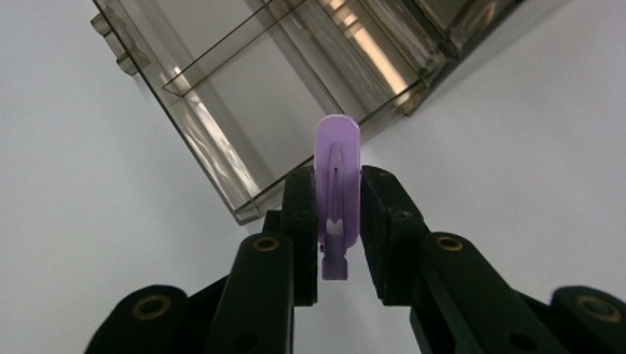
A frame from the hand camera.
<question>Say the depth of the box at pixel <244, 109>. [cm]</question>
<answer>Estimated at 17 cm.</answer>
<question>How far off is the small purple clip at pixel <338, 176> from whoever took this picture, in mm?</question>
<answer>It's about 86 mm away.</answer>
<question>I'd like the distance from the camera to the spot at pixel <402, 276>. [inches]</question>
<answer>About 3 in from the camera.</answer>
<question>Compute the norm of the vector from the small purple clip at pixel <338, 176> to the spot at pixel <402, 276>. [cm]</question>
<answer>Approximately 3 cm.</answer>
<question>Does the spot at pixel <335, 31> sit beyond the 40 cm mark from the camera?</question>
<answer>no</answer>
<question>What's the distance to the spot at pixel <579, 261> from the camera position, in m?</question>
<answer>About 0.15 m.</answer>
